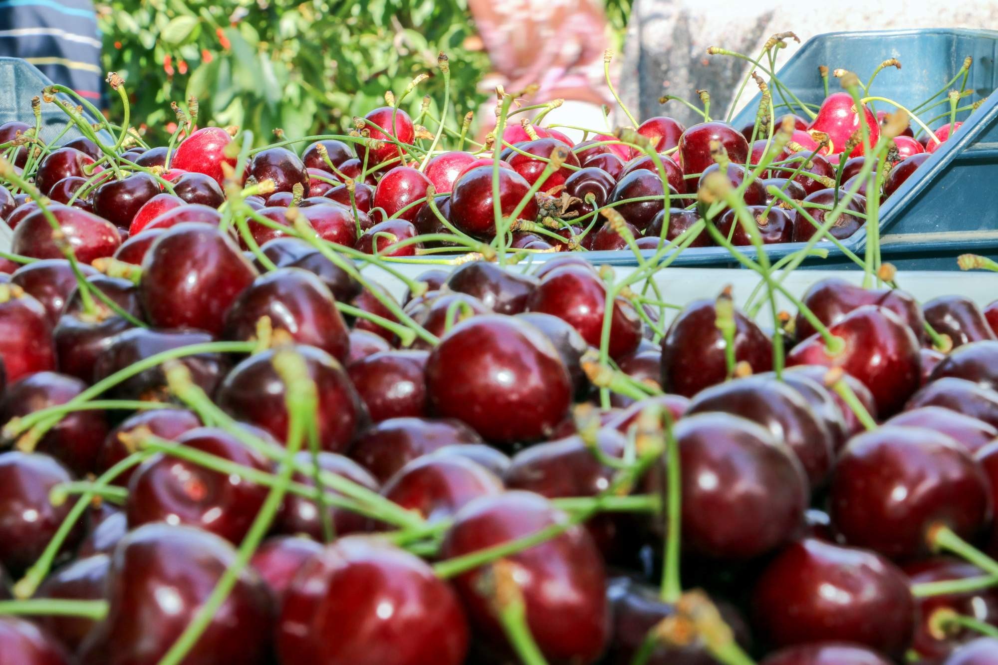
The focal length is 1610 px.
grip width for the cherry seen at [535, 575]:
2.6 centimetres
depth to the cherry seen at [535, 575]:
20.8 centimetres
